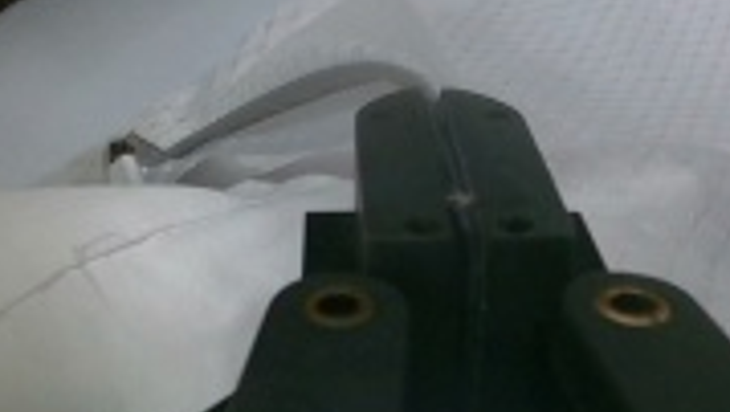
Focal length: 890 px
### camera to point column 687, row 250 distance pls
0.247 meters.

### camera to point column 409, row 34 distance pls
0.296 meters.

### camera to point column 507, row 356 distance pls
0.082 meters.

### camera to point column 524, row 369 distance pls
0.082 meters.

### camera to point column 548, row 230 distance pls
0.082 meters.

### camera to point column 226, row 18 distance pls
0.316 meters.

